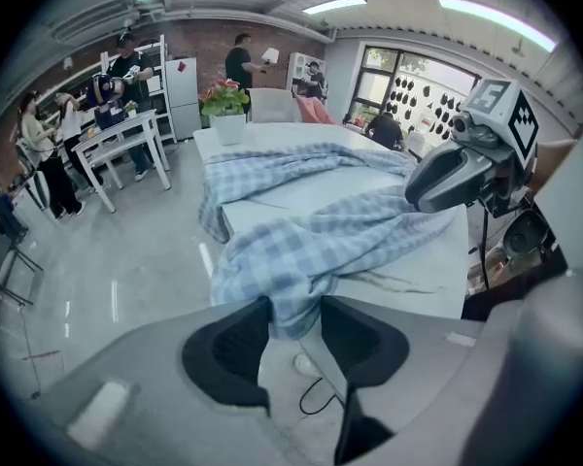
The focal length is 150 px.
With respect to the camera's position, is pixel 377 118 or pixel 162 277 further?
pixel 377 118

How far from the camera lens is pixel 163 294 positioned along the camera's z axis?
698 millimetres

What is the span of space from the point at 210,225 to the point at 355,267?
0.770ft

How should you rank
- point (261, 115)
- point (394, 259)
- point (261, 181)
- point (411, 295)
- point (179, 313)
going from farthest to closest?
1. point (261, 115)
2. point (179, 313)
3. point (261, 181)
4. point (394, 259)
5. point (411, 295)

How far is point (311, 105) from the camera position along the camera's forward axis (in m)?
1.447

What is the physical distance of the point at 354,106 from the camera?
2.934 m

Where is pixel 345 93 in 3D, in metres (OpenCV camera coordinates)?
(1.374, -3.519, 2.679)

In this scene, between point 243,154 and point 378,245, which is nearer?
point 378,245

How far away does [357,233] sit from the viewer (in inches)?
6.20

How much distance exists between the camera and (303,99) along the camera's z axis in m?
1.232

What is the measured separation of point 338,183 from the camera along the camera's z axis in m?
0.240

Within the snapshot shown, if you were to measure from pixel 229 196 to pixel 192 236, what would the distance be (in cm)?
104.7

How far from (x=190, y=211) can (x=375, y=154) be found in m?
1.364

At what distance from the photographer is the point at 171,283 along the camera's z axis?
748mm

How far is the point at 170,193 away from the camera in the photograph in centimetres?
123.6

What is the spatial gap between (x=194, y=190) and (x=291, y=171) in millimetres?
1507

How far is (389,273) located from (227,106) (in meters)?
0.383

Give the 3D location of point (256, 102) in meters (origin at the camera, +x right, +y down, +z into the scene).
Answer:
(-0.327, -1.187, 1.032)

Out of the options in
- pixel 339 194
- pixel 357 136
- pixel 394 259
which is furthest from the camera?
pixel 357 136

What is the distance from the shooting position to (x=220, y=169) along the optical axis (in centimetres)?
21.5

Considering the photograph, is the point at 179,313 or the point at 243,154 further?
the point at 179,313

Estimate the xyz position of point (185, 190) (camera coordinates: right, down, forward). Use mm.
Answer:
(-1103, -426, 1287)

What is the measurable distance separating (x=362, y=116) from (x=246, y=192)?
175.10 inches
